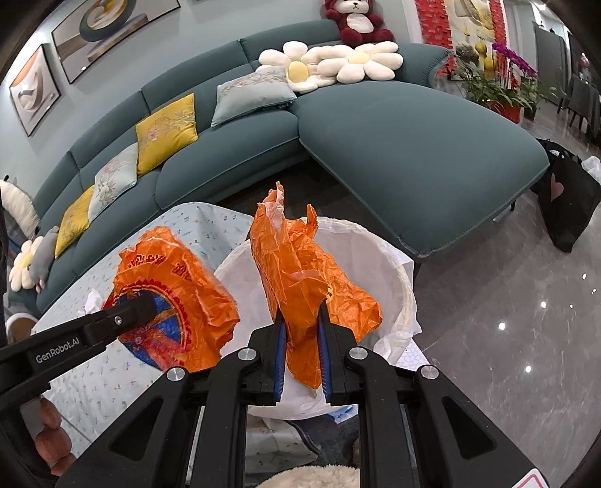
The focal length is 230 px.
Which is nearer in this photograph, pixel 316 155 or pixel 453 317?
pixel 453 317

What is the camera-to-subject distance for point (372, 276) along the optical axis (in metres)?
0.314

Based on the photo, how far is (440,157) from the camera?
0.452 meters

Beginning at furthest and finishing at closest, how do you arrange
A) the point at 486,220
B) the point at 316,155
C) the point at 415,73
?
the point at 415,73
the point at 316,155
the point at 486,220

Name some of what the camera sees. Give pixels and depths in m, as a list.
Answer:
- white-lined bin (394,263): 0.245 m

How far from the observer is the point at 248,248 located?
1.049ft

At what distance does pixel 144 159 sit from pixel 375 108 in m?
1.142

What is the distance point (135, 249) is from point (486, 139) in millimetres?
790

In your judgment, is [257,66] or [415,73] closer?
[415,73]

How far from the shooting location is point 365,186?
0.540 m

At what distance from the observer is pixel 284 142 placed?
2.918 ft

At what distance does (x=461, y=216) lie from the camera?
398 mm

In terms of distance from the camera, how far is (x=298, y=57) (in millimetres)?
1057

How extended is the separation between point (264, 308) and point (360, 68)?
4.179 ft

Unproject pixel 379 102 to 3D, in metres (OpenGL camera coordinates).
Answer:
(0.285, 0.557, -0.698)

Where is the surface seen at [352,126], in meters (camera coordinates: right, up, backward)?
(0.154, 0.386, -0.626)

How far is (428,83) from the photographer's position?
85.9 centimetres

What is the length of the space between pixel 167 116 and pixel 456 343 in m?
1.616
